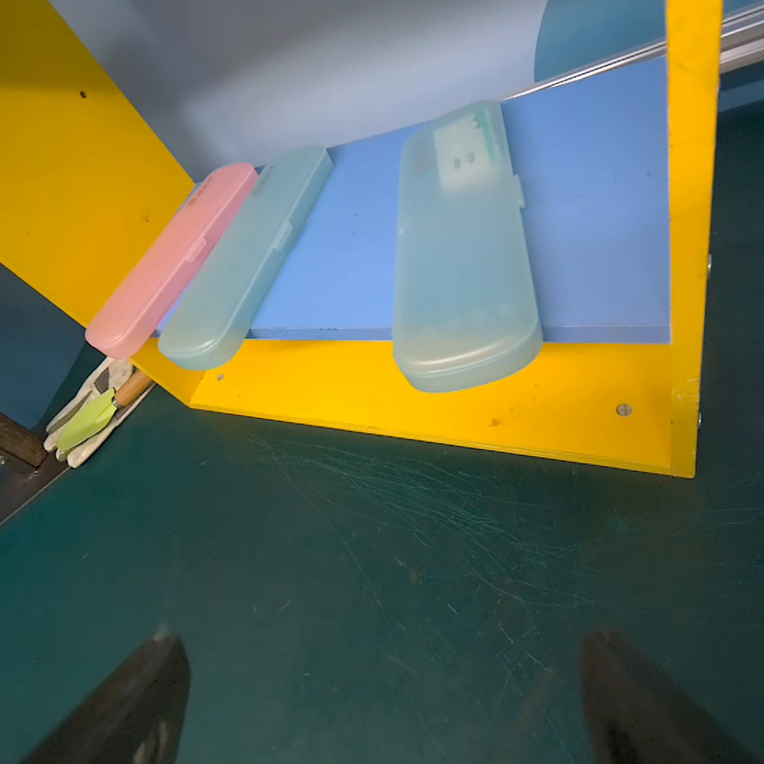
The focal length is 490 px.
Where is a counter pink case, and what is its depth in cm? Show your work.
Position in the image: (147, 294)
Opposite edges: (104, 353), (241, 163)
Apparent span = sqrt((241 - 104)**2 + (353 - 163)**2) = 234 px
Actual span ~ 21.8 cm
Distance = focal length * actual span / apparent span = 490 * 21.8 / 234 = 45.6 cm
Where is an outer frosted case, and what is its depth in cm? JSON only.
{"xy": [465, 330], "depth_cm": 24.3}
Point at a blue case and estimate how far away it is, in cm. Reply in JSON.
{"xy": [209, 323], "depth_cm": 35.4}
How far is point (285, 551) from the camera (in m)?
0.414
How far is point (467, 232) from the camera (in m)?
0.282
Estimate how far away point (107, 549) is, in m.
0.519
